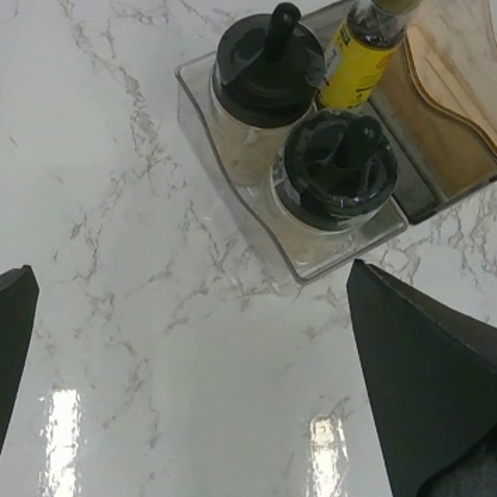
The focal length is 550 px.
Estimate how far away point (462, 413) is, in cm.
8.4
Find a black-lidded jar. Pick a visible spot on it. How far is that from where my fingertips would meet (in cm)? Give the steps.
Where the fingertips would meet: pixel (189, 280), depth ≈ 14.9 cm
Black-lidded jar: pixel (267, 69), depth ≈ 29.7 cm
Forward = object depth - fingertip depth = 29.7 - 14.9 = 14.8 cm
Right of the fingertips ≈ 4.0 cm
Down from the fingertips ≈ -9.5 cm
Distance = √(forward² + right² + down²) = √(14.8² + 4.0² + (-9.5)²) = 18.0 cm
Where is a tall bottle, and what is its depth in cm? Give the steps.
Pixel: (364, 44)
Edges: (349, 12), (401, 41)
Apparent size = √((401 - 349)² + (41 - 12)²) = 60 px
Actual size ≈ 3.4 cm
Distance = focal length · actual size / apparent size = 550 · 3.4 / 60 = 31.2 cm
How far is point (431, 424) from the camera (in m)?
0.096
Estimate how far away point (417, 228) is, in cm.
40.3
